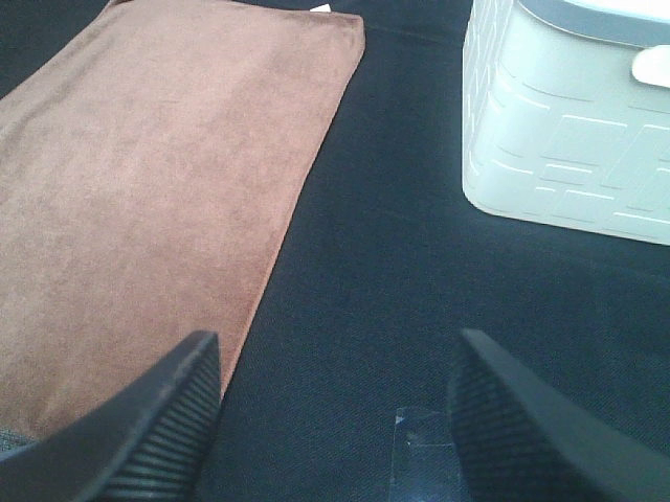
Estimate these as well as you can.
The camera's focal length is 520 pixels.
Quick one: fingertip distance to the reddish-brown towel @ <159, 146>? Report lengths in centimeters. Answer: 44.6
